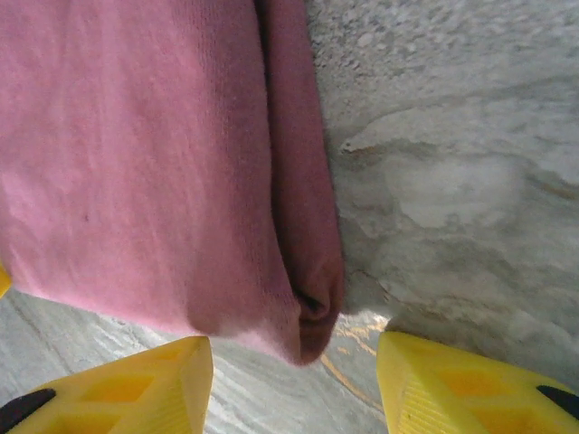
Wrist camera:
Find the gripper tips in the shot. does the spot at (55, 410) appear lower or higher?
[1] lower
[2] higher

1

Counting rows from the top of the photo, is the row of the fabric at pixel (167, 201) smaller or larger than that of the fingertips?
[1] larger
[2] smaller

2

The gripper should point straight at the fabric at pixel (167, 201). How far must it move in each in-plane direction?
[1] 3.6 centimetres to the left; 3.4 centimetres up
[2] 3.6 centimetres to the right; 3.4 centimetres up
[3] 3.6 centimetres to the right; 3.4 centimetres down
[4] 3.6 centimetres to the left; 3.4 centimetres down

1

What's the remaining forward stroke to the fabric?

2.3 centimetres

